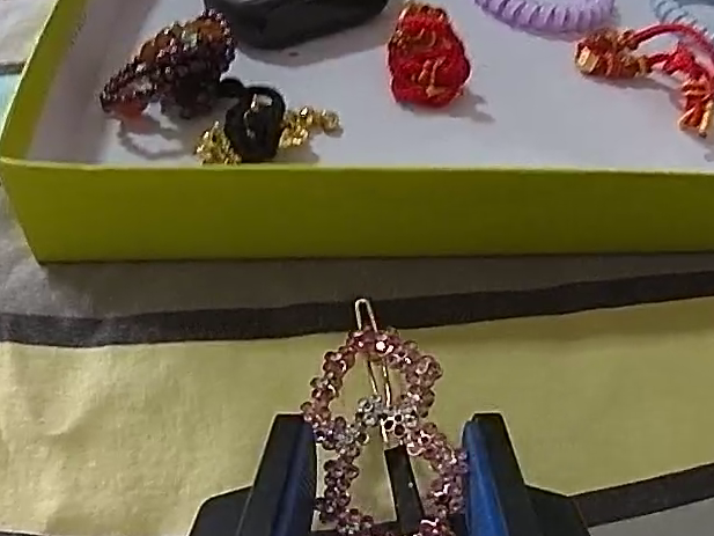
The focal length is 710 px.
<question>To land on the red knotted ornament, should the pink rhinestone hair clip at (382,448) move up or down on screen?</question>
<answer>up</answer>
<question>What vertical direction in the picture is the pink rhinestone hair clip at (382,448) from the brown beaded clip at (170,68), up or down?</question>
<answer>down</answer>
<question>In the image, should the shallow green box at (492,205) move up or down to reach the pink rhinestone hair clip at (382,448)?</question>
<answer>down</answer>
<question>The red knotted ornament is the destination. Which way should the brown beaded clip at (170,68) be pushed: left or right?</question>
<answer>right</answer>
